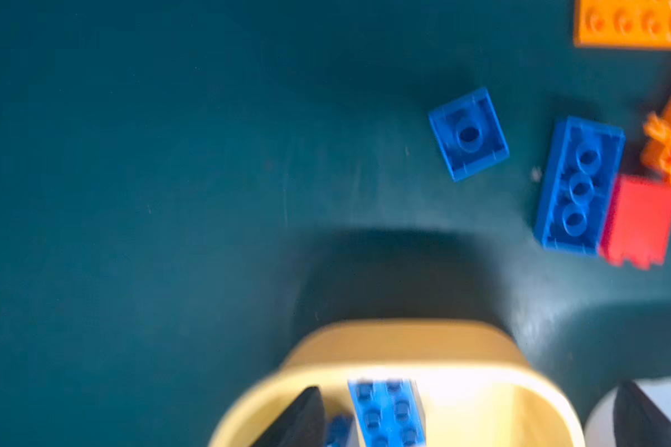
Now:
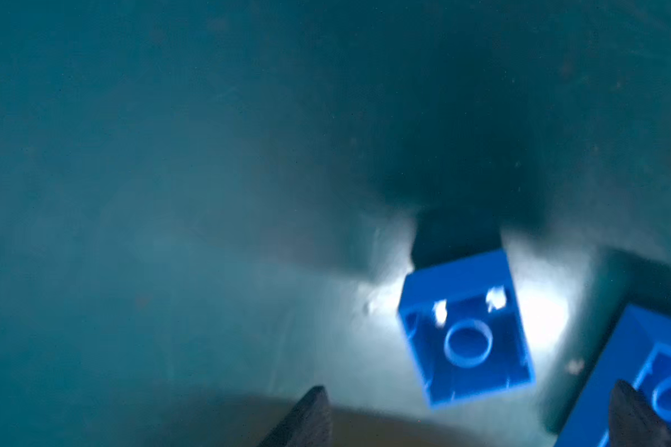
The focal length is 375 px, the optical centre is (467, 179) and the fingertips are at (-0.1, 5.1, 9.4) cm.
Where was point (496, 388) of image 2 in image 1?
[488, 159]
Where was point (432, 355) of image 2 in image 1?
[451, 147]
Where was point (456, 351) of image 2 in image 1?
[463, 143]
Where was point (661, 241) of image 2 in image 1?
[569, 84]
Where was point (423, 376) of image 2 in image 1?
[447, 159]
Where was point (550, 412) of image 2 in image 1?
[527, 211]
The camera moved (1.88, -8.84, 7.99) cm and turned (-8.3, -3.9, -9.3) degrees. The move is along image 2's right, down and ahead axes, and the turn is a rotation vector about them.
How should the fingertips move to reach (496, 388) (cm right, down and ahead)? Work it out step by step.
Same point in image 1: (488, 159)
Lens distortion: small
Corrected for the turn = (488, 159) rotated by (8.3, 3.9, 9.3) degrees = (522, 110)
Shift in y = 110 - 388 = -278 px
Pixels from centre = 110 - 179 = -69 px
Depth = (focal length * move down - pixels from centre * move ahead) / shift = (375 * (-8.84) - (-69) * 7.99) / (-278) = (-3315 - (-551.31)) / (-278) = -2763.69 / (-278) = 9.9 cm
Right of the camera ≈ 0.8 cm
Down from the camera ≈ 5.2 cm
Offset = (right, down, depth) - fingertips = (0.8, 5.2, 9.9) - (-0.1, 5.1, 9.4) = (0.9, 0.1, 0.5) cm
If I closed now, would that point be between the fingertips? yes
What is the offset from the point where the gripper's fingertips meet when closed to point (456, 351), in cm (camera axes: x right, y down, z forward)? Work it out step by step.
Same point in image 1: (463, 143)
Lens distortion: small
Corrected for the turn = (463, 143) rotated by (8.3, 3.9, 9.3) degrees = (499, 89)
Shift in y = 89 - 351 = -262 px
Pixels from centre = 89 - 179 = -90 px
Depth = (focal length * move down - pixels from centre * move ahead) / shift = (375 * (-8.84) - (-90) * 7.99) / (-262) = (-3315 - (-719.1)) / (-262) = -2595.9 / (-262) = 9.9 cm
Right of the camera ≈ -0.3 cm
Down from the camera ≈ 4.2 cm
Offset = (right, down, depth) - fingertips = (-0.3, 4.2, 9.9) - (-0.1, 5.1, 9.4) = (-0.2, -0.9, 0.5) cm
If I closed now, would that point be between the fingertips? maybe
